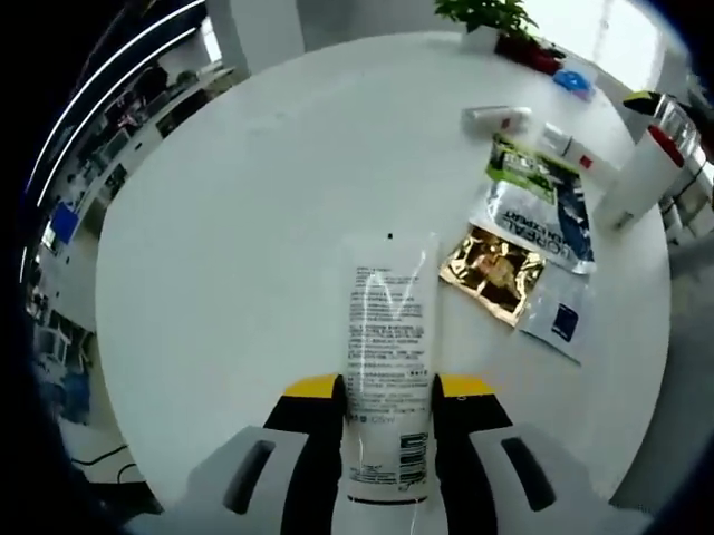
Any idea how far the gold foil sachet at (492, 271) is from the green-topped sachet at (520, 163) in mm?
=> About 141 millimetres.
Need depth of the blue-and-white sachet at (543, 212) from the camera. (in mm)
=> About 165 millimetres.
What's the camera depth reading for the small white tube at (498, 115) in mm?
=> About 203 millimetres.
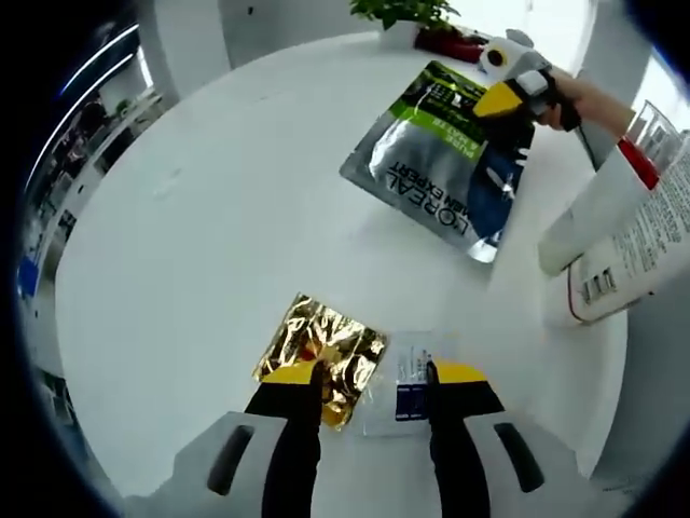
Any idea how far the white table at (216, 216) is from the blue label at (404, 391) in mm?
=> About 207 millimetres.
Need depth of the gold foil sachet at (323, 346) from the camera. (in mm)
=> About 126 millimetres.
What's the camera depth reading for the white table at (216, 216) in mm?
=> About 175 millimetres.
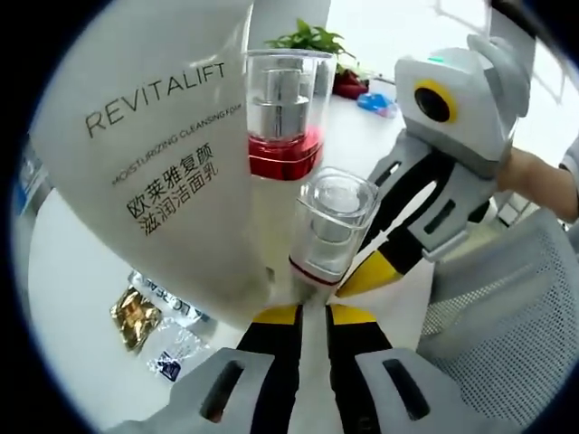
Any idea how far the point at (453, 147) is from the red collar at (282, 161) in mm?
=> About 100 millimetres.
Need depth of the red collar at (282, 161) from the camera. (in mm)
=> About 67 millimetres.
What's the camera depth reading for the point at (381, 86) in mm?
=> About 544 millimetres.
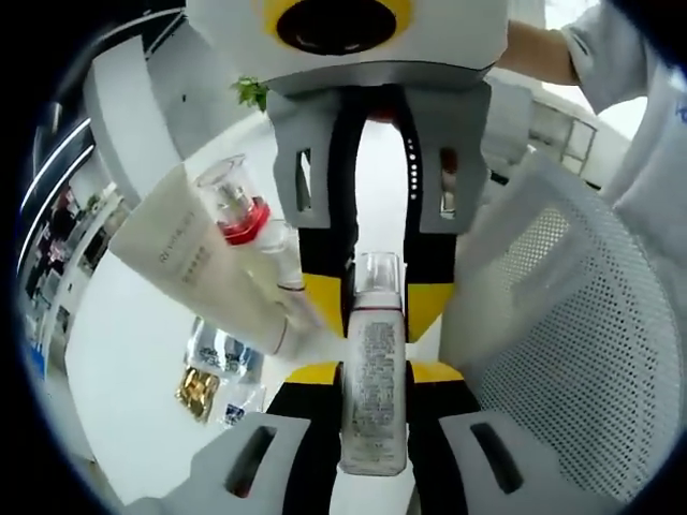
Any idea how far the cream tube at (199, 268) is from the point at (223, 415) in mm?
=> About 176 millimetres.
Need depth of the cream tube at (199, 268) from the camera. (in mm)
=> About 97 millimetres.
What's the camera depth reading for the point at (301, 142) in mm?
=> About 78 millimetres.
